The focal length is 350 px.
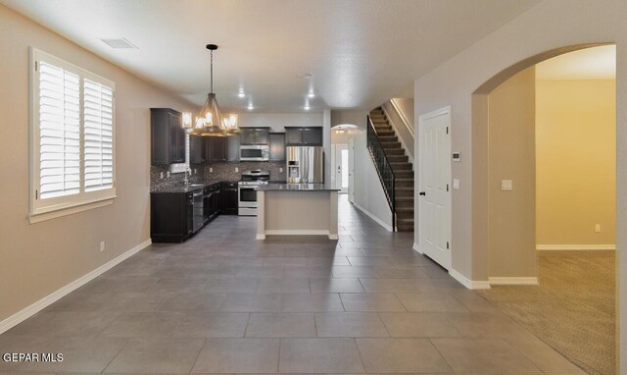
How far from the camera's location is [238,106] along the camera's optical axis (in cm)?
859

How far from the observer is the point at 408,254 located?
5.52 meters

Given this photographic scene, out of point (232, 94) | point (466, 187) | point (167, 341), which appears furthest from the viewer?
point (232, 94)

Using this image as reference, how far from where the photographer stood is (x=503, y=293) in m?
3.92

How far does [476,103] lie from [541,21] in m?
1.12

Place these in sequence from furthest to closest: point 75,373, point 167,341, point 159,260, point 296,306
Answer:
point 159,260, point 296,306, point 167,341, point 75,373

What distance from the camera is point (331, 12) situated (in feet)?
10.6

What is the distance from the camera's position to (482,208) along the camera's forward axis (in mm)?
4016

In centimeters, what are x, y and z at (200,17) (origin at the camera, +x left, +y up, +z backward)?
(106, 160, -330)

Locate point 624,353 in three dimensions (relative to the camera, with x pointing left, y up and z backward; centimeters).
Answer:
(-191, -102, -216)

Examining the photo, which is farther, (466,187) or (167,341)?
(466,187)

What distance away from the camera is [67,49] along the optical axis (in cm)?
390

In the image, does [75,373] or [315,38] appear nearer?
[75,373]

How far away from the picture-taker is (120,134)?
5098mm

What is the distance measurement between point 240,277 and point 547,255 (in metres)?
4.67

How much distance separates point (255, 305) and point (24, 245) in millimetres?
2238

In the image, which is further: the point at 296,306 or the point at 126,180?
the point at 126,180

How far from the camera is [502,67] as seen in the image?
3.49 m

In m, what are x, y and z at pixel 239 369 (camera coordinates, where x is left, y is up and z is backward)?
(0.51, -1.26, -2.43)

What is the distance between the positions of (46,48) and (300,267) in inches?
149

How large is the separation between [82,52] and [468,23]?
433 centimetres

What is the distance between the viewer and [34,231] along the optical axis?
3438mm

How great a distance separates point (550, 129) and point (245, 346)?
572 centimetres
